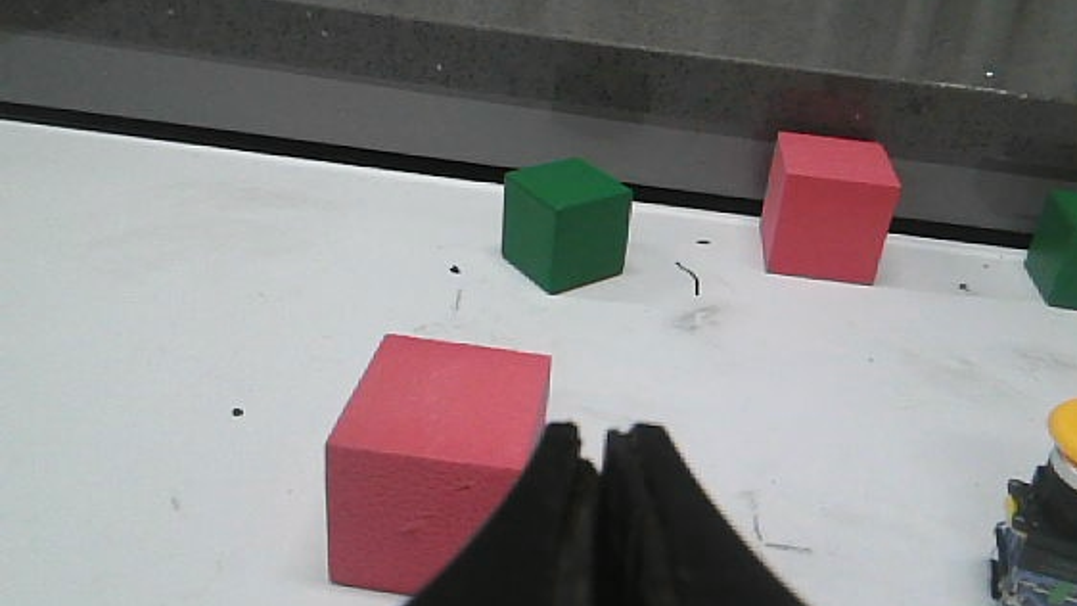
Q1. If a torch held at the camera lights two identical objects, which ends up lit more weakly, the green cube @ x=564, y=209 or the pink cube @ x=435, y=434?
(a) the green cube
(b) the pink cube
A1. a

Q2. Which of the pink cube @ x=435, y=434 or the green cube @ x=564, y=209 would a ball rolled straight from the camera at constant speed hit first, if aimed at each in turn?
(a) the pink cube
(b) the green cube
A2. a

